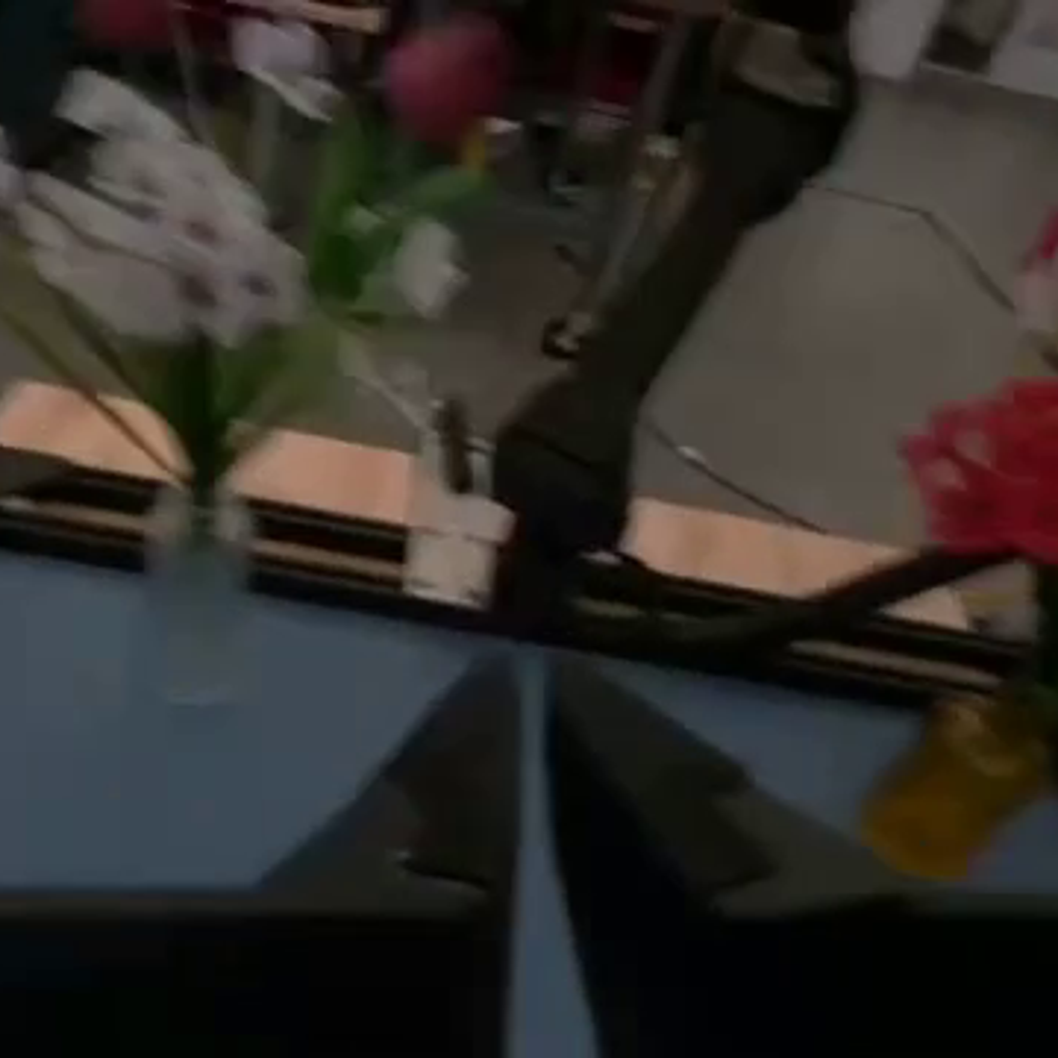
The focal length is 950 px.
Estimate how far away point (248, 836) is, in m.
0.484
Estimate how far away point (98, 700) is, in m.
0.529
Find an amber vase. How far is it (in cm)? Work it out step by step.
Pixel: (968, 777)
Opposite edges: (918, 740), (1005, 824)
Apparent span = sqrt((1005 - 918)^2 + (824 - 740)^2) = 121 px
Real span: about 6.2 cm
Depth = focal length * real span / apparent span = 950 * 6.2 / 121 = 48.7 cm
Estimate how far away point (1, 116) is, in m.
3.089
